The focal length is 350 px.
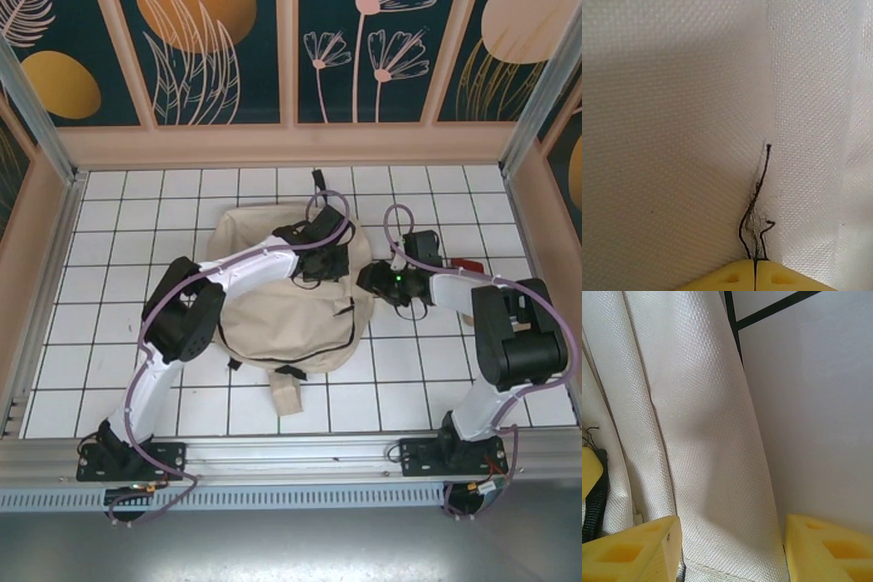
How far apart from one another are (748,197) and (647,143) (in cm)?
3.5

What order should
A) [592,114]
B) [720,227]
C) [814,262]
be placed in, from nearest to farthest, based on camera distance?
[592,114] < [720,227] < [814,262]

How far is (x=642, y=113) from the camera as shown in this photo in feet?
0.239

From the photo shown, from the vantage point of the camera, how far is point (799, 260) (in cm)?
11.1

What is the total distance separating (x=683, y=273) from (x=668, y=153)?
29 millimetres

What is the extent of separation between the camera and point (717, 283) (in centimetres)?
7.7

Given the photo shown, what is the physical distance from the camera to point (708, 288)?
0.075 meters

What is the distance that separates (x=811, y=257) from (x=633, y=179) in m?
0.070

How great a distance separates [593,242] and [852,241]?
9.5 cm

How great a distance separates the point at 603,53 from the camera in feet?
0.224

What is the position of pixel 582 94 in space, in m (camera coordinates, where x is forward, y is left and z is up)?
(0.067, 0.027, 0.010)

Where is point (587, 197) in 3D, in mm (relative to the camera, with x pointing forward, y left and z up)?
(69, 27, -10)

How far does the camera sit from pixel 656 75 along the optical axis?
2.89 inches

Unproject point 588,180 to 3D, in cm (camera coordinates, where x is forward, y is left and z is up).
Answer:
(6.9, 2.7, -0.7)

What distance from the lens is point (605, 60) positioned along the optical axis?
0.068m

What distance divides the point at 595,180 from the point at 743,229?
4.3 centimetres

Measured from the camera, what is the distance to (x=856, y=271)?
0.423ft

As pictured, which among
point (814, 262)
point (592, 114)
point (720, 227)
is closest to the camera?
point (592, 114)

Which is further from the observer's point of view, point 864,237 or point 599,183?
point 864,237

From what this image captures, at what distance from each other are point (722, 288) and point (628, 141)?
0.122ft

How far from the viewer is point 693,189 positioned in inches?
3.23

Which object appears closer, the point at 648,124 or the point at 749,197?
the point at 648,124
